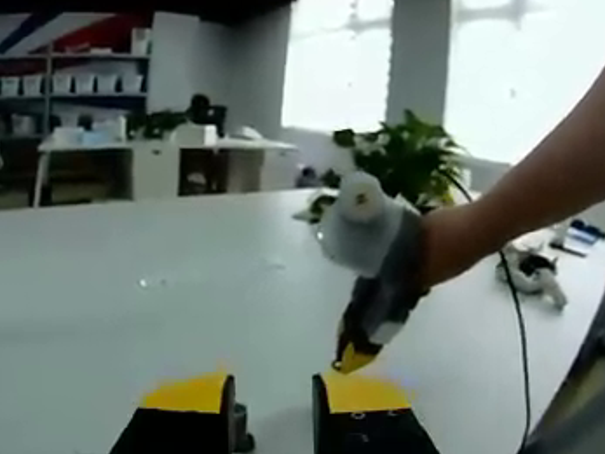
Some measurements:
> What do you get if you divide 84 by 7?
Dividing 84 by 7 gives 12.
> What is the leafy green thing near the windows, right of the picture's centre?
It is a plant.
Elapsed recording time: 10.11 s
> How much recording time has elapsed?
10.11 seconds
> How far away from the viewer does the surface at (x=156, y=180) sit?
295 centimeters
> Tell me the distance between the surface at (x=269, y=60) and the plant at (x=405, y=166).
439 centimeters
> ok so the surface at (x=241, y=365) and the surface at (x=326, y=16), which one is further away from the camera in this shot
the surface at (x=326, y=16)
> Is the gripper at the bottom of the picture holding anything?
No, its jaws are open and nothing is gripped between them.
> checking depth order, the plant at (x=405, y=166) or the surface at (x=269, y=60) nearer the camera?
the plant at (x=405, y=166)
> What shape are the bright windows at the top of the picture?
Roughly rectangular
